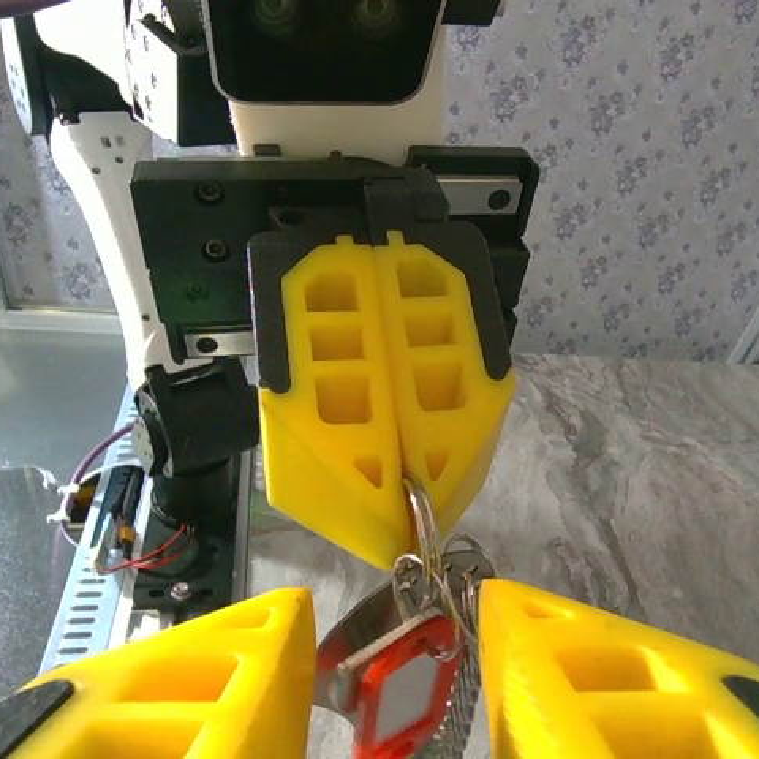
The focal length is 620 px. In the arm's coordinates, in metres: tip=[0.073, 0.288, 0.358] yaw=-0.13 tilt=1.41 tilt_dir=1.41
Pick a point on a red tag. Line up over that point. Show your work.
Red tag: pixel (405, 687)
Spot straight below the gripper: (387, 653)
Offset right in the picture ≈ 0.004 m
Offset up in the picture ≈ -0.001 m
Picture right, in the arm's axes = (cos(yaw), sin(yaw)) = (cos(-0.13), sin(-0.13)) = (0.992, -0.130)
Picture up, in the arm's axes = (-sin(yaw), cos(yaw)) = (0.130, 0.992)
Move = offset right · picture right + offset up · picture up = 0.004 · (0.992, -0.130) + (-0.001) · (0.130, 0.992) = (0.004, -0.002) m
Goal = tip + move = (0.073, 0.288) + (0.004, -0.002) = (0.077, 0.286) m
Length of the move = √(0.004² + (-0.002)²) = 0.004 m
Lined up to begin with (within 0.02 m)? 0.004 < 0.02, so yes
